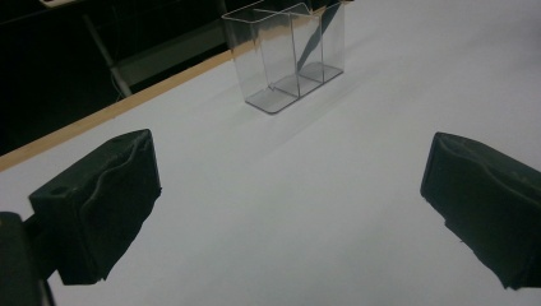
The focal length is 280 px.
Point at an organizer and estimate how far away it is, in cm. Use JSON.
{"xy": [285, 41], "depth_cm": 27.9}
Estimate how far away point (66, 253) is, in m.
0.060
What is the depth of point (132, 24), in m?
1.656
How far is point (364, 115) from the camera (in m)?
0.286
